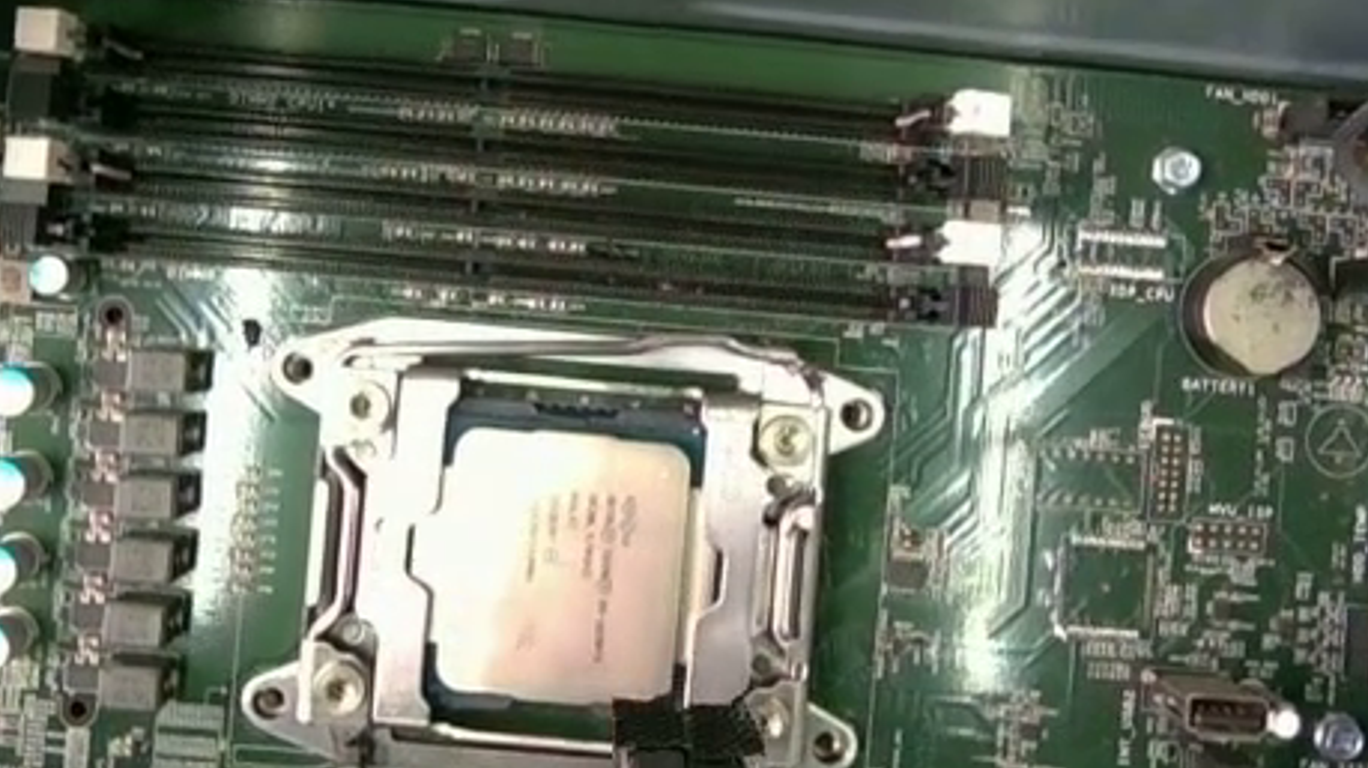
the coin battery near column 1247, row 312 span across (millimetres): 24
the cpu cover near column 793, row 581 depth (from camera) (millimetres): 193
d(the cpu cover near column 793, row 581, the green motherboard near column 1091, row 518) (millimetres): 54
